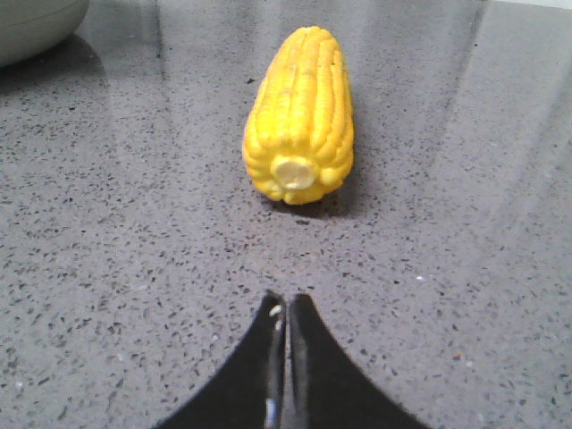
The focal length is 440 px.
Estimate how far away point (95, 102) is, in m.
0.275
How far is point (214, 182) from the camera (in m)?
0.219
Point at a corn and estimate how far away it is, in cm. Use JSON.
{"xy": [298, 130], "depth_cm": 18.0}
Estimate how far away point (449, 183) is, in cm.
23.6
